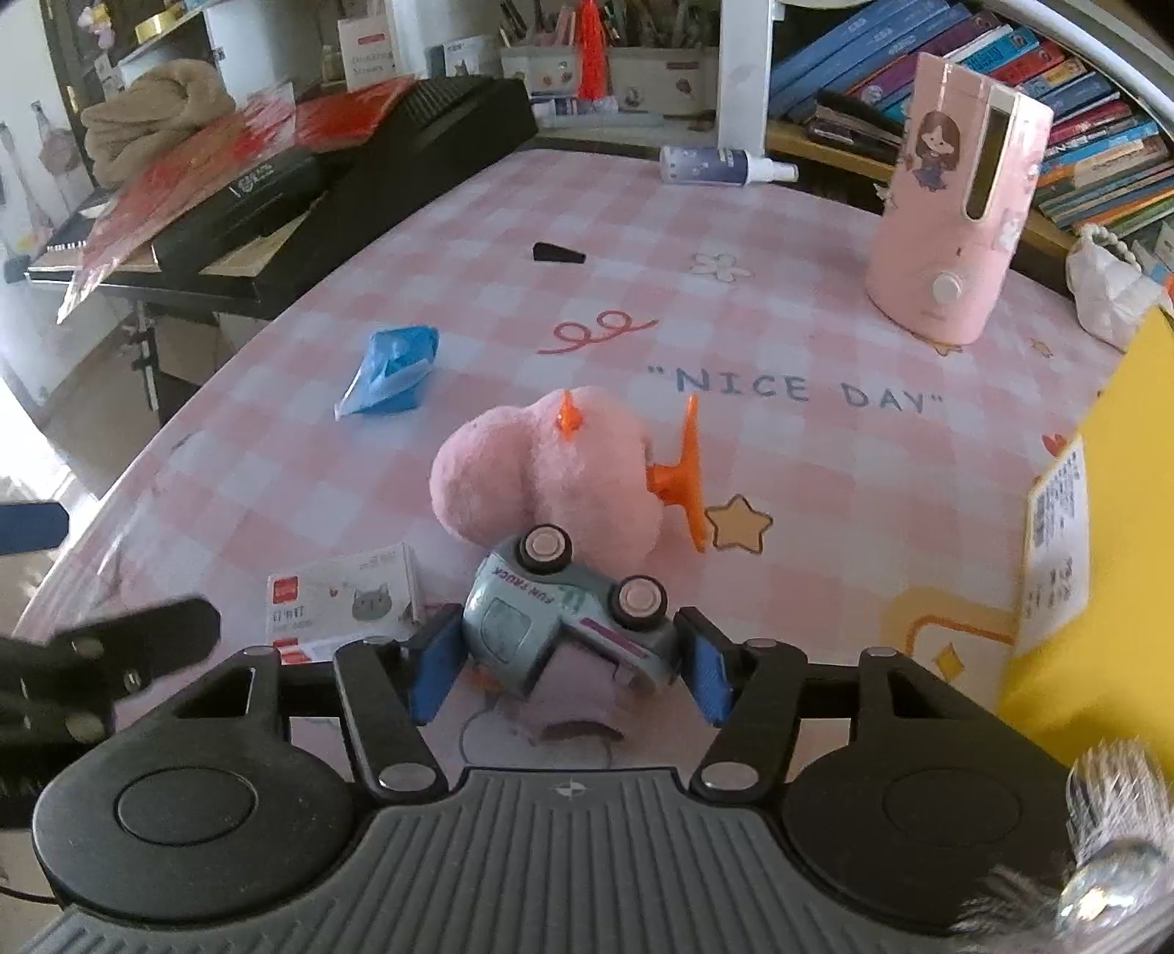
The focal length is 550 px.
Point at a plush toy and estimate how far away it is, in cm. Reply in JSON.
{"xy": [569, 459], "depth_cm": 16.0}
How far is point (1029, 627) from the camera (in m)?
0.143
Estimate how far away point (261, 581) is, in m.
0.189
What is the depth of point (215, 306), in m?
0.369
